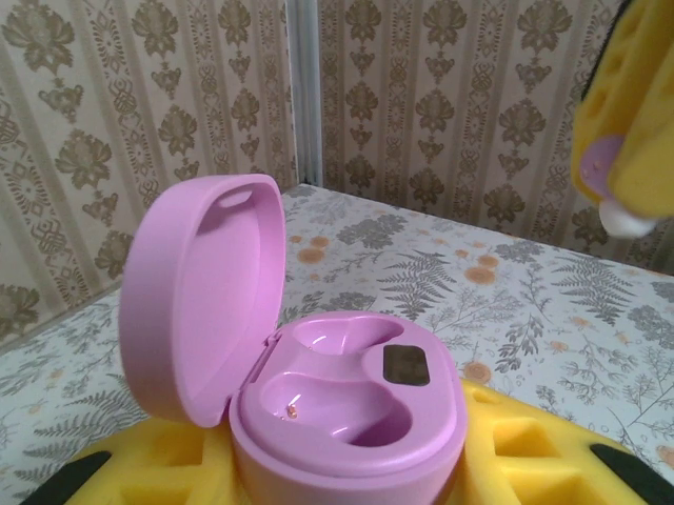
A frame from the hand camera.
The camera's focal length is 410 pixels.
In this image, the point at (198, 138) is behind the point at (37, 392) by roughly 23 centimeters.
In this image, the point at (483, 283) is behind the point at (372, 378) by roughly 47 centimeters.
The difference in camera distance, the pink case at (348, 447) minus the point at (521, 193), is -61 centimeters.
